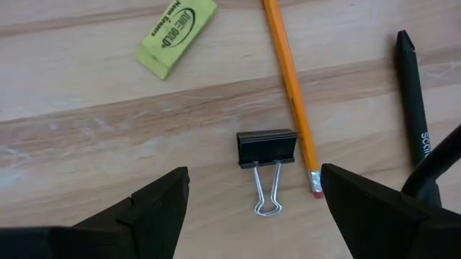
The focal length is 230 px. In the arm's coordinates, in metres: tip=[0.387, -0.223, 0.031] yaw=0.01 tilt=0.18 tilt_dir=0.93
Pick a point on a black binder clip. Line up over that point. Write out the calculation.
Black binder clip: at (266, 150)
Spot straight below the gripper: (246, 159)
Gap right in the picture ~ 0.011 m
Gap up in the picture ~ 0.005 m
Picture right, in the arm's axes = (cos(yaw), sin(yaw)) = (cos(0.01), sin(0.01)) = (1.000, 0.010)
Picture up, in the arm's axes = (-sin(yaw), cos(yaw)) = (-0.010, 1.000)
Move = gap right * picture right + gap up * picture up = 0.011 * (1.000, 0.010) + 0.005 * (-0.010, 1.000) = (0.011, 0.005) m
Goal = tip + move = (0.387, -0.223) + (0.011, 0.005) = (0.398, -0.218) m
Length of the move = sqrt(0.011**2 + 0.005**2) = 0.012 m
Lined up to begin with (within 0.02 m)? 0.012 < 0.02, so yes
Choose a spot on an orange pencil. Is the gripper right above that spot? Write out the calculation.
Orange pencil: at (292, 86)
Spot straight below the gripper: (246, 159)
Gap right in the picture ~ 0.026 m
Gap up in the picture ~ 0.040 m
Picture right, in the arm's axes = (cos(yaw), sin(yaw)) = (cos(0.01), sin(0.01)) = (1.000, 0.010)
Picture up, in the arm's axes = (-sin(yaw), cos(yaw)) = (-0.010, 1.000)
Move = gap right * picture right + gap up * picture up = 0.026 * (1.000, 0.010) + 0.040 * (-0.010, 1.000) = (0.026, 0.040) m
Goal = tip + move = (0.387, -0.223) + (0.026, 0.040) = (0.413, -0.183) m
Length of the move = sqrt(0.026**2 + 0.040**2) = 0.048 m
Lined up (within 0.02 m)? 0.048 >= 0.02, so no
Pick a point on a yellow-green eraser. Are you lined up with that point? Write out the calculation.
Yellow-green eraser: at (176, 37)
Spot straight below the gripper: (246, 159)
Gap right in the picture ~ -0.036 m
Gap up in the picture ~ 0.064 m
Picture right, in the arm's axes = (cos(yaw), sin(yaw)) = (cos(0.01), sin(0.01)) = (1.000, 0.010)
Picture up, in the arm's axes = (-sin(yaw), cos(yaw)) = (-0.010, 1.000)
Move = gap right * picture right + gap up * picture up = -0.036 * (1.000, 0.010) + 0.064 * (-0.010, 1.000) = (-0.037, 0.064) m
Goal = tip + move = (0.387, -0.223) + (-0.037, 0.064) = (0.350, -0.159) m
Length of the move = sqrt((-0.037)**2 + 0.064**2) = 0.074 m
Lined up (within 0.02 m)? 0.074 >= 0.02, so no
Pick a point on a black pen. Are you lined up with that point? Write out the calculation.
Black pen: at (410, 94)
Spot straight below the gripper: (246, 159)
Gap right in the picture ~ 0.100 m
Gap up in the picture ~ 0.035 m
Picture right, in the arm's axes = (cos(yaw), sin(yaw)) = (cos(0.01), sin(0.01)) = (1.000, 0.010)
Picture up, in the arm's axes = (-sin(yaw), cos(yaw)) = (-0.010, 1.000)
Move = gap right * picture right + gap up * picture up = 0.100 * (1.000, 0.010) + 0.035 * (-0.010, 1.000) = (0.100, 0.036) m
Goal = tip + move = (0.387, -0.223) + (0.100, 0.036) = (0.487, -0.187) m
Length of the move = sqrt(0.100**2 + 0.036**2) = 0.106 m
Lined up (within 0.02 m)? 0.106 >= 0.02, so no
